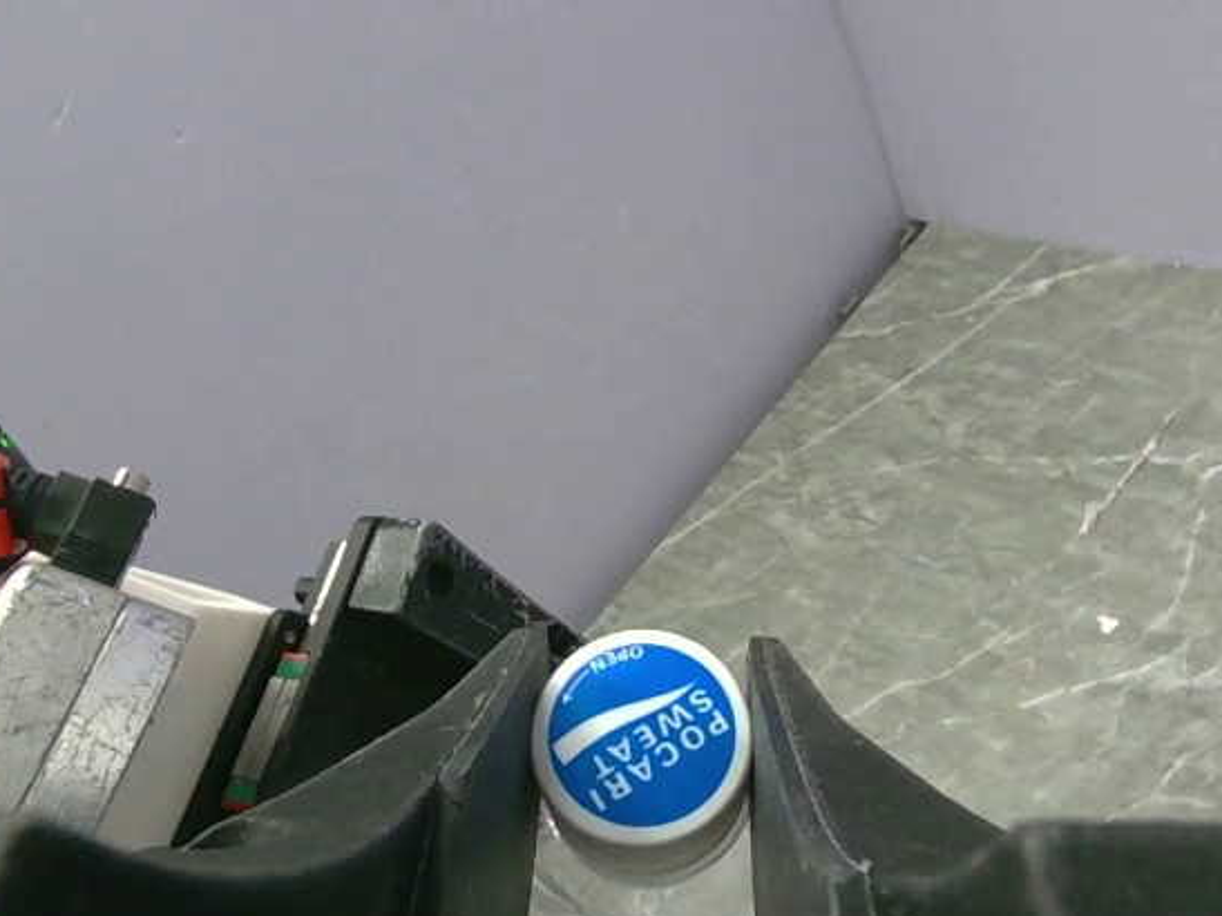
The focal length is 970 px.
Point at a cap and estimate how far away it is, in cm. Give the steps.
Location: (644, 742)
Edges: (641, 631), (641, 879)
Span in the image = 879 - 631 = 248 px
True span ≈ 3.1 cm
Depth = focal length · true span / span in the image = 970 · 3.1 / 248 = 12.1 cm
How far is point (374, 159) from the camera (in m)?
0.56
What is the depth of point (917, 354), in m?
0.75
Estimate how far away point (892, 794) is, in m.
0.08
